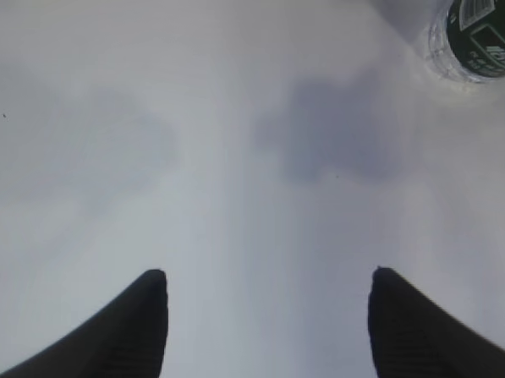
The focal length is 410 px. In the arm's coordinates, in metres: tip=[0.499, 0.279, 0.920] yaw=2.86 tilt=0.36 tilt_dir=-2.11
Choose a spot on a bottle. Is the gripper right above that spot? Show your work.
Bottle: pixel (479, 38)
Where the gripper would land: (243, 233)
Gap right in the picture ~ 0.121 m
Gap up in the picture ~ 0.110 m
Picture right, in the arm's axes = (cos(yaw), sin(yaw)) = (cos(2.86), sin(2.86)) = (-0.961, 0.278)
Picture up, in the arm's axes = (-sin(yaw), cos(yaw)) = (-0.278, -0.961)
Move = gap right * picture right + gap up * picture up = 0.121 * (-0.961, 0.278) + 0.110 * (-0.278, -0.961) = (-0.147, -0.072) m
New position = tip + move = (0.499, 0.279) + (-0.147, -0.072) = (0.352, 0.207) m
Distance to move = sqrt((-0.147)**2 + (-0.072)**2) = 0.164 m
Lined up (within 0.02 m)? 0.164 >= 0.02, so no
